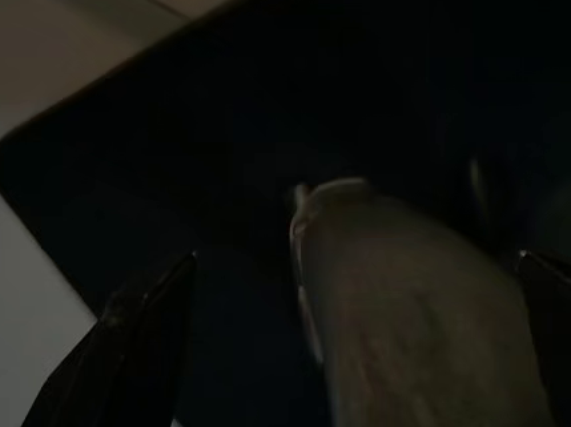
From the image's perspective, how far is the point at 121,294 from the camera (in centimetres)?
8.9

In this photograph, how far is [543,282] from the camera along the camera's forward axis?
9.6 centimetres

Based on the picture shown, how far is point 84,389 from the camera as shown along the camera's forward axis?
0.240ft

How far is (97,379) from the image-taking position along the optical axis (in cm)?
7.4

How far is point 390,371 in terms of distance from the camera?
116 mm

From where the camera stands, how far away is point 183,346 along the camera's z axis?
0.102 meters

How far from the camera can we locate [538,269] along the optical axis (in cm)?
9.9
